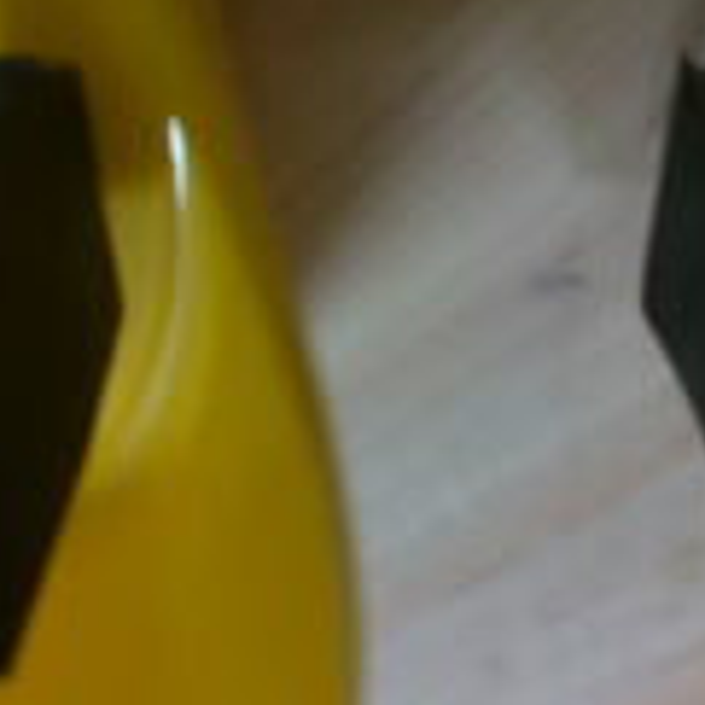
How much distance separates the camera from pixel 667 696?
12.5 centimetres

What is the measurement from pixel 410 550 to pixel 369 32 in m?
0.06

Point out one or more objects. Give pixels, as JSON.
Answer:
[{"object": "grabber", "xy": [241, 445]}]

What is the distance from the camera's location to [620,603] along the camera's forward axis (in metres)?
0.11

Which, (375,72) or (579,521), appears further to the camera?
(579,521)

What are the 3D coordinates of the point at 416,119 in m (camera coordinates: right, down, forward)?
(0.007, -0.018, 0.075)

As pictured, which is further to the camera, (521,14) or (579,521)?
(579,521)

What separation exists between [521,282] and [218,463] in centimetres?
3.9

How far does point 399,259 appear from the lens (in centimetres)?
8.3

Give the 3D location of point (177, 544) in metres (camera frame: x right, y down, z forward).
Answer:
(-0.021, 0.018, 0.089)

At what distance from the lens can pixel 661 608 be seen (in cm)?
11.4

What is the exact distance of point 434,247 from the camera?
82 mm

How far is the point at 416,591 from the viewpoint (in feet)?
0.36

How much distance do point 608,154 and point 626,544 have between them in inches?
1.93

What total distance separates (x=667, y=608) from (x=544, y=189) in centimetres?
6.3

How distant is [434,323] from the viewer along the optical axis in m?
0.09

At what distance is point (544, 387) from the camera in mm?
92
